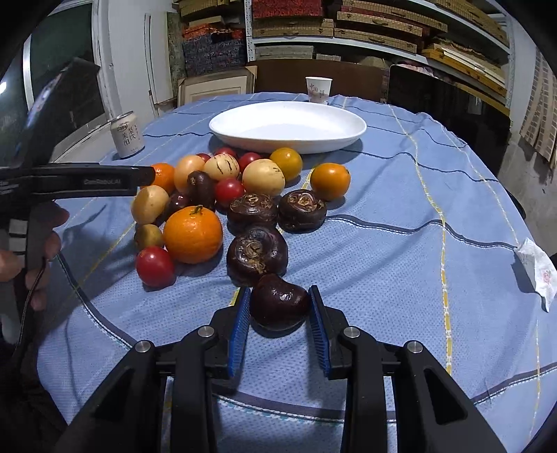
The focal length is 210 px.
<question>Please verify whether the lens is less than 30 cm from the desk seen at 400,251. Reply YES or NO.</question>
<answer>YES</answer>
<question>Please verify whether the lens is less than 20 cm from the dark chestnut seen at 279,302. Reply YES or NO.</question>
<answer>YES</answer>
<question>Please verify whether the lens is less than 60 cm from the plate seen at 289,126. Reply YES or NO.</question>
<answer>YES</answer>
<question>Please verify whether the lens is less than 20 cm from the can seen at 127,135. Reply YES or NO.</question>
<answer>NO</answer>
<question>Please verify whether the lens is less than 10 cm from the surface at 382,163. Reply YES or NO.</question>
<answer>NO</answer>
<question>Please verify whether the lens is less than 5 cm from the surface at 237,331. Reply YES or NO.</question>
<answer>NO</answer>
